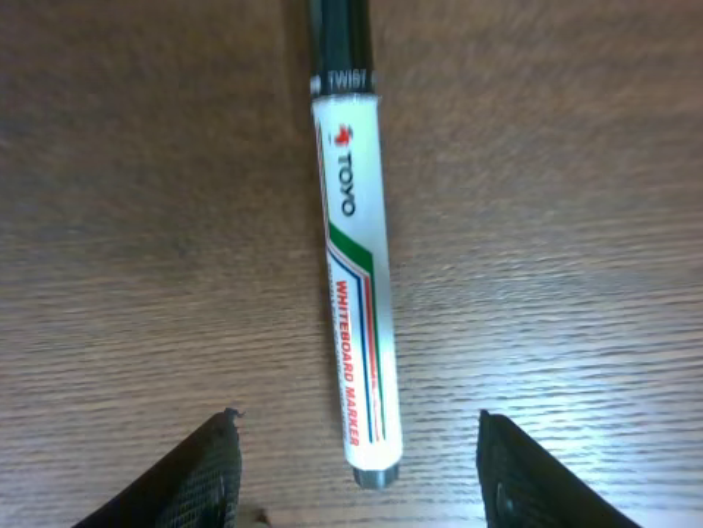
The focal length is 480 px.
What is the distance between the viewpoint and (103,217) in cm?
12.3

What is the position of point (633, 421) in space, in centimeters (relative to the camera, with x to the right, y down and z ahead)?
(8.5, 4.7, 14.0)

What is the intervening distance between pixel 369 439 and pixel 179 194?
0.08 m

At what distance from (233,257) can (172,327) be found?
1.03 inches

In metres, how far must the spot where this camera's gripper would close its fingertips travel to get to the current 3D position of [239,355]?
0.05

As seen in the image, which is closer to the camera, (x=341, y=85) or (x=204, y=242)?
(x=341, y=85)

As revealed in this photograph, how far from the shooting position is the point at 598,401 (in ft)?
0.45

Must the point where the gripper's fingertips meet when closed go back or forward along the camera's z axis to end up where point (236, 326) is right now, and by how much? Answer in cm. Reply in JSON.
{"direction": "forward", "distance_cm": 3.5}

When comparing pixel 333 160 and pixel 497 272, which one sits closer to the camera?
pixel 333 160

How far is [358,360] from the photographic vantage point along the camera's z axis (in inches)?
4.67

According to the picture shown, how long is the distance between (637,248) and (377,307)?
0.07 m

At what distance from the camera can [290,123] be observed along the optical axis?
0.12 m

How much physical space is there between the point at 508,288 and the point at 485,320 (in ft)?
0.04

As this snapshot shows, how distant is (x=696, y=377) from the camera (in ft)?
0.45

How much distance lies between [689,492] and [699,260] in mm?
75

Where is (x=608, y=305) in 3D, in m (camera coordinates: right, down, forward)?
(0.072, 0.012, 0.132)

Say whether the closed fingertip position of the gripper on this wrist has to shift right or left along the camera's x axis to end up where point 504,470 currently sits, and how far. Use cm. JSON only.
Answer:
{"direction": "right", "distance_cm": 2.3}

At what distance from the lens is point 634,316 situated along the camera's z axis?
13.2 cm

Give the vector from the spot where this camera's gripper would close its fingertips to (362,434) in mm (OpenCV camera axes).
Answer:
(1, 10, 28)

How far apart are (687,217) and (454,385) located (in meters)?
0.08

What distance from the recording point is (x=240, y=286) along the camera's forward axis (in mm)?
128

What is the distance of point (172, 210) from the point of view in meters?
0.12

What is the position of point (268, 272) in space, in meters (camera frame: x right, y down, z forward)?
(-0.022, 0.002, 0.127)

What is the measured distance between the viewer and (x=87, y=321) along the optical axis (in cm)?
12.9
